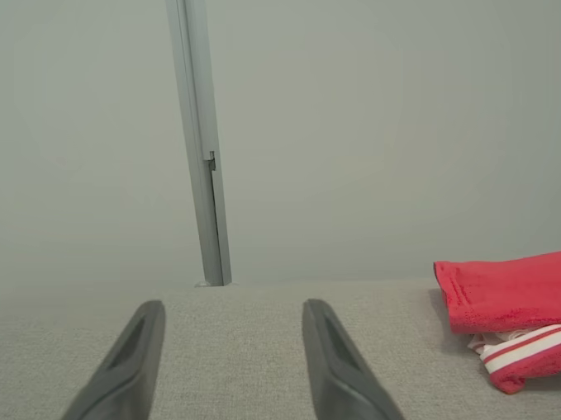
Q: From where this photo was taken, how far away is the surface at column 97, row 350, in cm? Tell me briefly.
A: Around 34.6cm.
Q: Give an estimate of the distance between the surface at column 97, row 350 and the surface at column 422, row 333. (in cm) Tell me briefly.
A: Roughly 29.4cm in a straight line.
Q: What's the camera's distance to the surface at column 240, row 15, in cm? Tell me briefly.
A: About 70.6cm.
Q: At what distance from the camera does the surface at column 439, row 92 appear, in cm? Tell me briefly.
A: Maybe 72.5cm.
Q: in the picture how much farther away the surface at column 129, row 167 is than the surface at column 348, row 382
(in cm) Tell me briefly.
A: About 69.8cm.
Q: Checking: how far is the surface at column 284, row 265 from the surface at column 240, row 15, in cm? Tell me briefly.
A: I'd say 43.6cm.
Q: Is the surface at column 422, row 333 at less than 60cm from the camera?
A: Yes.
